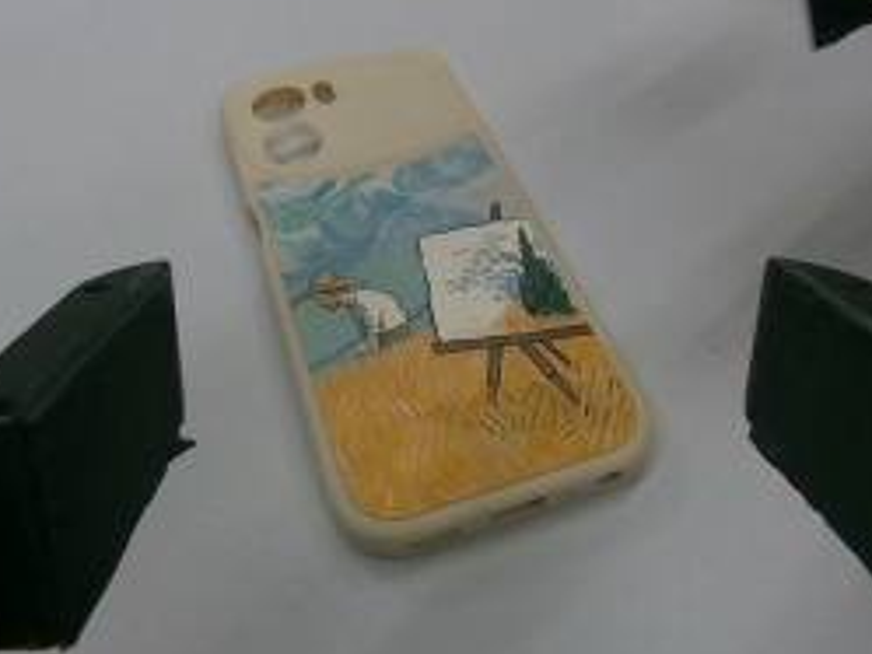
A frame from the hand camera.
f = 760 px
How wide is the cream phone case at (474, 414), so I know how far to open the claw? 3 in.
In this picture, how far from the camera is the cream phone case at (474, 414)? 7 in.
